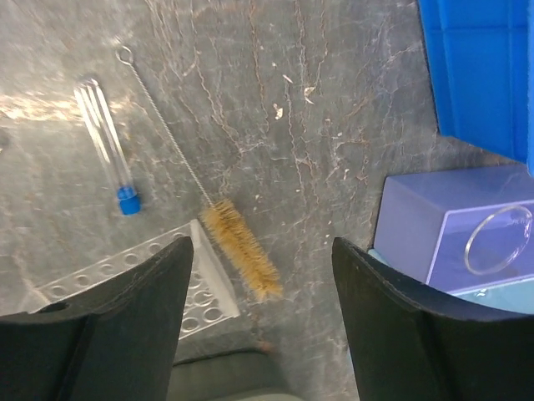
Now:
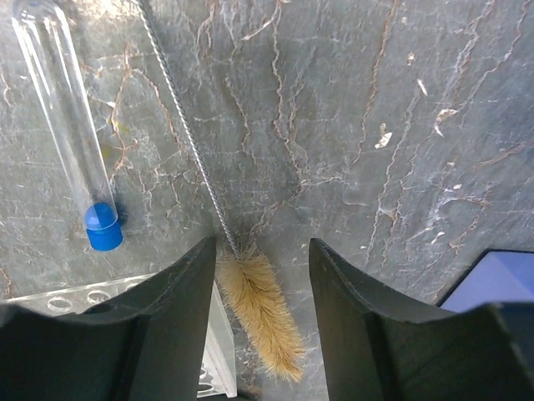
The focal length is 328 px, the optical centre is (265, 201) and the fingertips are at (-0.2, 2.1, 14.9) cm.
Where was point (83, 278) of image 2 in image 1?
[119, 248]
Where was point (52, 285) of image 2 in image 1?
[100, 258]
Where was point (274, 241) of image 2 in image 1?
[237, 197]
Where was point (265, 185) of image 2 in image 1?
[219, 157]
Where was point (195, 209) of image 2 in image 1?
[181, 181]
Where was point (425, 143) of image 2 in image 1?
[305, 110]
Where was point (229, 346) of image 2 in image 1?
[224, 277]
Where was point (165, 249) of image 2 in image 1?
[168, 215]
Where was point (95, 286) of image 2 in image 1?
[128, 251]
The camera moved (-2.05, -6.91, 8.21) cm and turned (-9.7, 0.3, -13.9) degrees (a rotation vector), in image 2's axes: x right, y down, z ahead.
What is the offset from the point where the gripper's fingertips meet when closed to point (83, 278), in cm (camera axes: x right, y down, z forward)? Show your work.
Match in image 1: (119, 248)
Lens distortion: small
With the camera's turn undone = (119, 248) rotated by (9.7, -0.3, 13.9) degrees = (117, 156)
Parallax in y = 156 - 278 = -122 px
Pixels from centre = 156 - 201 = -45 px
Depth = (focal length * move down - pixels from centre * move ahead) / parallax = (328 * (-6.91) - (-45) * 8.21) / (-122) = (-2266.48 - (-369.45)) / (-122) = -1897.03 / (-122) = 15.5 cm
Right of the camera = (x - centre x) * depth / focal length = (83 - 265) * 15.5 / 328 = -8.6 cm
Down from the camera = (y - centre y) * depth / focal length = (278 - 201) * 15.5 / 328 = 3.6 cm
From the fingertips = (right, down, depth) - fingertips = (-8.6, 3.6, 15.5) - (-0.2, 2.1, 14.9) = (-8.4, 1.5, 0.6) cm
If I closed now, would that point be between the fingertips? no
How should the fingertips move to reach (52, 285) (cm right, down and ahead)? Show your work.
Match in image 1: (100, 258)
Lens distortion: small
With the camera's turn undone = (100, 258) rotated by (9.7, -0.3, 13.9) degrees = (96, 161)
Parallax in y = 161 - 285 = -124 px
Pixels from centre = 161 - 201 = -40 px
Depth = (focal length * move down - pixels from centre * move ahead) / parallax = (328 * (-6.91) - (-40) * 8.21) / (-124) = (-2266.48 - (-328.4)) / (-124) = -1938.08 / (-124) = 15.6 cm
Right of the camera ~ -10.3 cm
Down from the camera ~ 4.1 cm
From the fingertips = (right, down, depth) - fingertips = (-10.3, 4.1, 15.6) - (-0.2, 2.1, 14.9) = (-10.1, 2.0, 0.7) cm
If I closed now, would that point be between the fingertips? no
